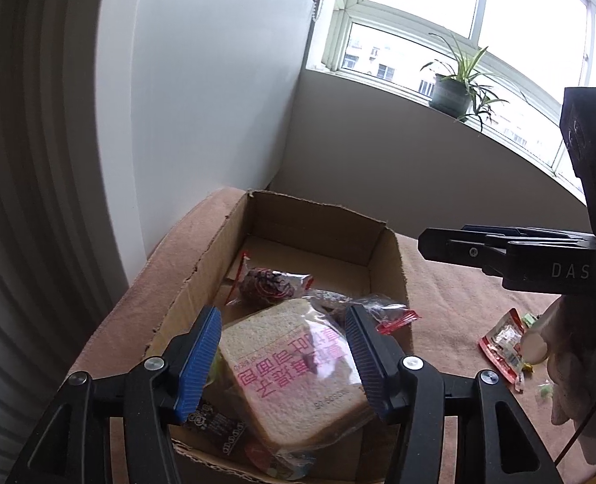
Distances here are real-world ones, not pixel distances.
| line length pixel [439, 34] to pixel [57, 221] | 161.5 cm |
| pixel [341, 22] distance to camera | 103.0 cm |
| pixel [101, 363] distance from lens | 15.9 cm |
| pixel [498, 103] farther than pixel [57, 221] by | 90.8 cm |
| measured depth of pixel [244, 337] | 18.1 cm |
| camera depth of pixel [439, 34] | 95.9 cm |
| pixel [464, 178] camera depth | 69.4 cm |
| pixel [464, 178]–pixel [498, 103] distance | 97.2 cm |
